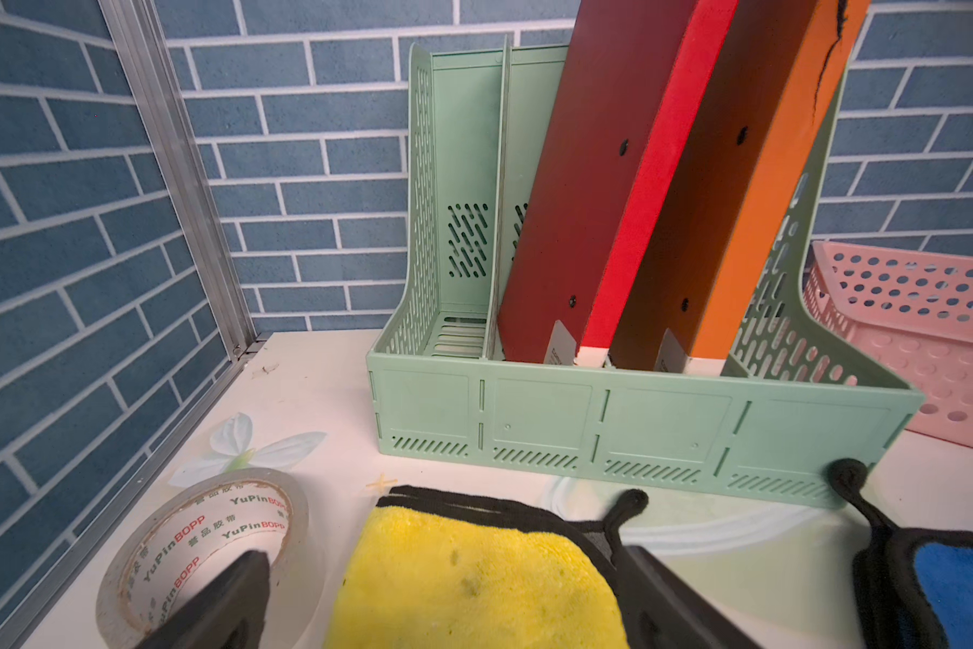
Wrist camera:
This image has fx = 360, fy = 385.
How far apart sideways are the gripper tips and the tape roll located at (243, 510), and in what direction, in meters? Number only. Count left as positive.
+0.130
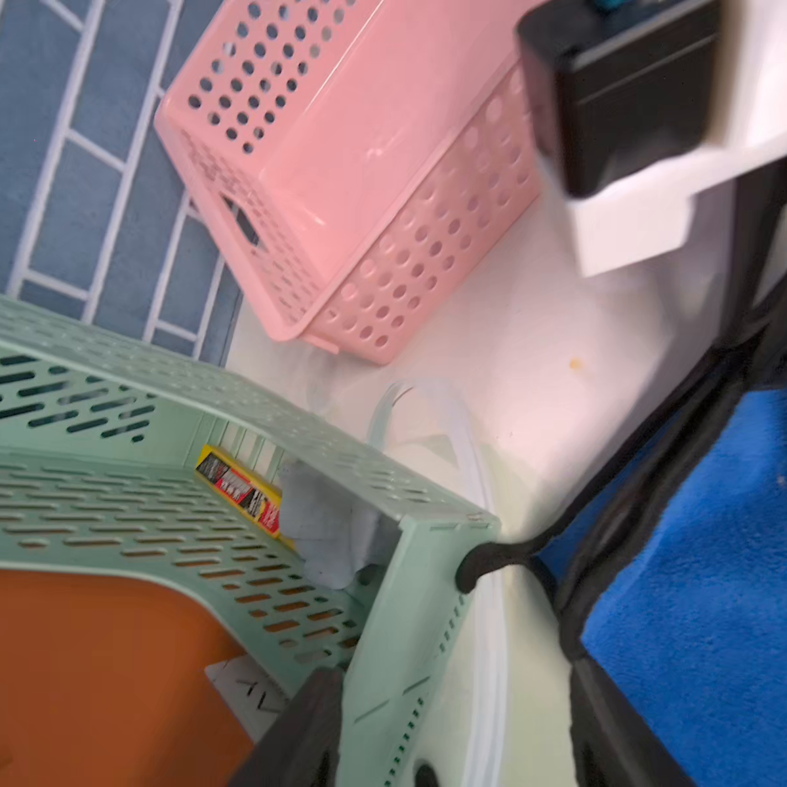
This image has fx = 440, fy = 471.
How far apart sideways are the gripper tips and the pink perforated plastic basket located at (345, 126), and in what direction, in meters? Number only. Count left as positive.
+0.087
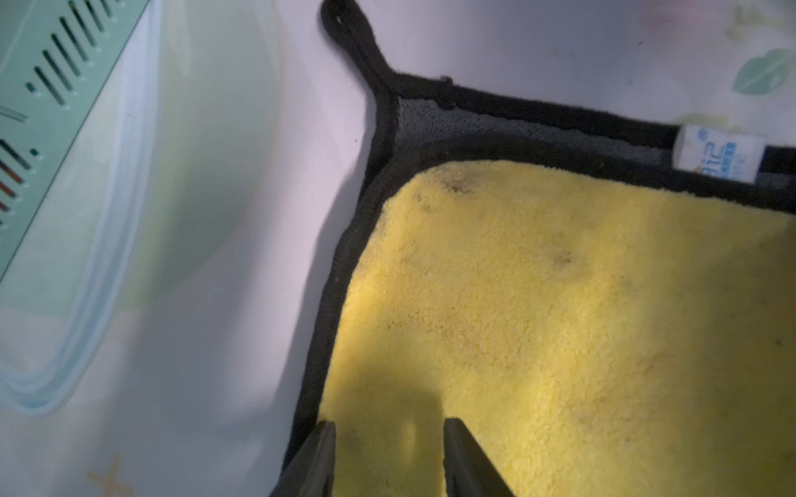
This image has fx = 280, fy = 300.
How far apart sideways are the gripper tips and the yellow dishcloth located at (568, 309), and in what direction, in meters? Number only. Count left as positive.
-0.063
